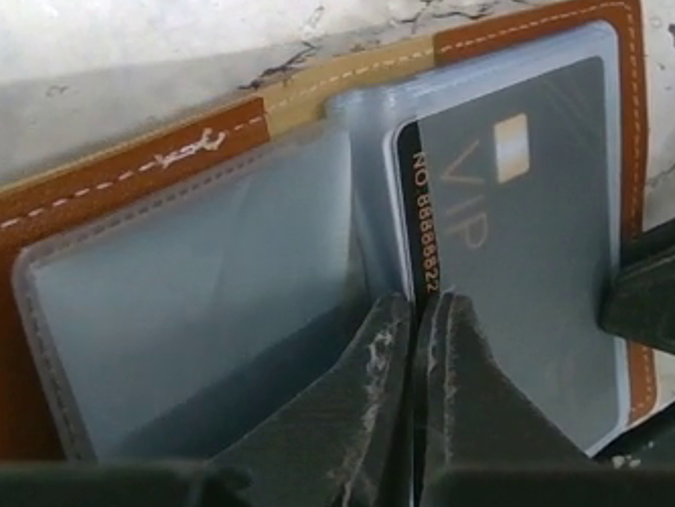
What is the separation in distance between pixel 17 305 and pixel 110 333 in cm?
1.2

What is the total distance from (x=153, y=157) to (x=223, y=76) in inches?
0.80

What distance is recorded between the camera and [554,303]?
17.0cm

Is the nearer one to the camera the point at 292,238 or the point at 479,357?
the point at 479,357

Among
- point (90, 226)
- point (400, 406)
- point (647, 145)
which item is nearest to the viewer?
point (400, 406)

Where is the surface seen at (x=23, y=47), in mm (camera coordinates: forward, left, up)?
(125, 42, 28)

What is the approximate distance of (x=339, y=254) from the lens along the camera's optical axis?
5.64 inches

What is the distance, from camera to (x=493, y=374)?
0.340 feet

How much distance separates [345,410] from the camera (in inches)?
3.71

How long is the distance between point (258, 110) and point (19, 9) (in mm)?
35

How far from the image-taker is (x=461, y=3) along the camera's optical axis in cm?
16.3

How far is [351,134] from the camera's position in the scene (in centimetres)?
13.9

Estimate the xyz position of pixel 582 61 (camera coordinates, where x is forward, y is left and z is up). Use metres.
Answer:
(0.158, -0.046, 0.036)

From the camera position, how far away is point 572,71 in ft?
0.514

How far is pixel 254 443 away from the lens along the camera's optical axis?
8.7 cm

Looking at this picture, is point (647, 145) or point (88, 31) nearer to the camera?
point (88, 31)

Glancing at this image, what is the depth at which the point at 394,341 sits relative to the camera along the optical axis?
11.8 centimetres

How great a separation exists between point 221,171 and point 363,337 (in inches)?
1.30

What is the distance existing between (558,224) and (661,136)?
0.186 feet

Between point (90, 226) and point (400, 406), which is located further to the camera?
point (90, 226)

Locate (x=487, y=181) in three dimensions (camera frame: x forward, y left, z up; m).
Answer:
(0.151, -0.026, 0.013)

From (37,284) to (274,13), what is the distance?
5.7 cm

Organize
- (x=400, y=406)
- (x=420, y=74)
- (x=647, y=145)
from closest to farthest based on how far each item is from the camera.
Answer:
(x=400, y=406) → (x=420, y=74) → (x=647, y=145)
